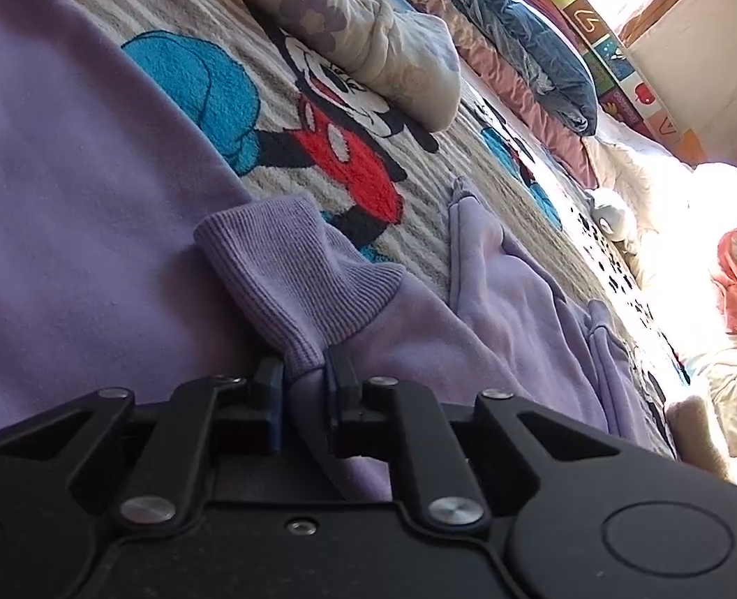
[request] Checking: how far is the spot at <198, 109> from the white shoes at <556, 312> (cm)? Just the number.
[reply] Can't see any white shoes
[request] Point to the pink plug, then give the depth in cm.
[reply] Pink plug not visible
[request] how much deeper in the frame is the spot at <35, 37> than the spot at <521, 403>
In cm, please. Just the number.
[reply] 4.2
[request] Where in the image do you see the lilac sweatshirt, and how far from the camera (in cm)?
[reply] <21, 179>, 11.2cm
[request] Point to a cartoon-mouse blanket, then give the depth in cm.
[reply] <342, 151>, 28.3cm
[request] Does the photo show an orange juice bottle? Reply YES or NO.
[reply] NO
